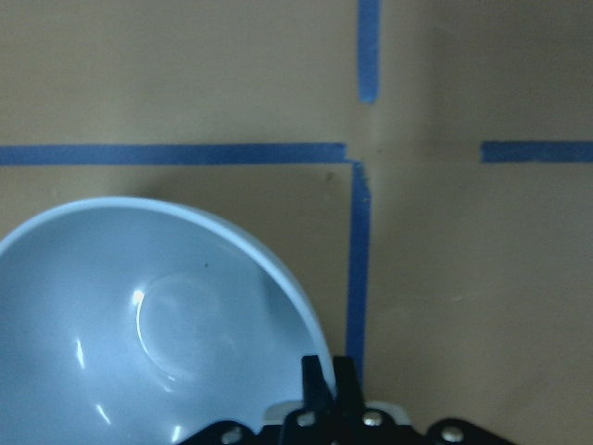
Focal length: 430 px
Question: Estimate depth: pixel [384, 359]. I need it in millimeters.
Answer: 228 millimeters

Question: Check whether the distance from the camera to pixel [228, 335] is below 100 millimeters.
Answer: No

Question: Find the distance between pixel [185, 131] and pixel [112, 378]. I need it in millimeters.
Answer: 117 millimeters

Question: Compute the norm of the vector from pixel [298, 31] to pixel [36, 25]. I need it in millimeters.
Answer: 123 millimeters

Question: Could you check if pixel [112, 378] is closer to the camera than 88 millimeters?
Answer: No

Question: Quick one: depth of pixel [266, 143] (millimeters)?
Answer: 206 millimeters

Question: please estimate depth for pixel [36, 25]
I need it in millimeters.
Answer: 200 millimeters

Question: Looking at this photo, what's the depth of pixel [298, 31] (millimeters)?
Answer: 195 millimeters

